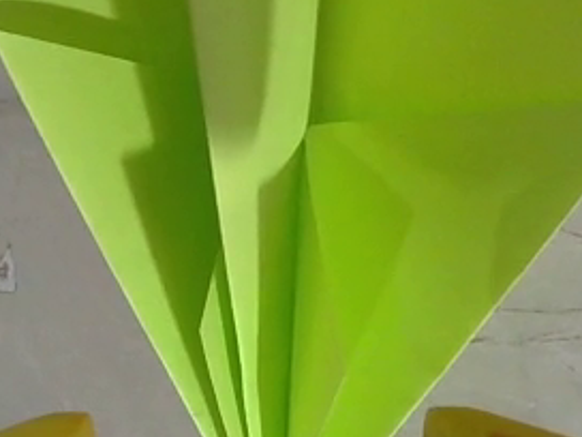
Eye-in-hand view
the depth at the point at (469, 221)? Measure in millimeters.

106 millimeters

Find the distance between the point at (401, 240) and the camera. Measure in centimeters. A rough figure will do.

11 centimeters

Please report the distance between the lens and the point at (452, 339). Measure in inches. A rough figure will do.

4 inches

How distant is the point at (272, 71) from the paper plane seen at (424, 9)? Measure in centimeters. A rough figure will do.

2 centimeters

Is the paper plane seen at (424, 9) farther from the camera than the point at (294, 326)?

no

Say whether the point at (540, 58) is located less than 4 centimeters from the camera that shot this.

no

